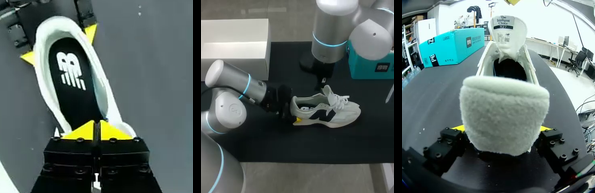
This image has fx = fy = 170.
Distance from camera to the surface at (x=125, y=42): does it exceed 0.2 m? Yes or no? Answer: yes
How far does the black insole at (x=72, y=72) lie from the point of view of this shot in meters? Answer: 0.238 m
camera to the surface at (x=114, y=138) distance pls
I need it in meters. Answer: 0.097 m
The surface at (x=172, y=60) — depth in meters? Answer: 0.303 m
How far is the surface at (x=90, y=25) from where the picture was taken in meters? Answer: 0.222 m
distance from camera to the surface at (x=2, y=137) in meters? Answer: 0.275 m
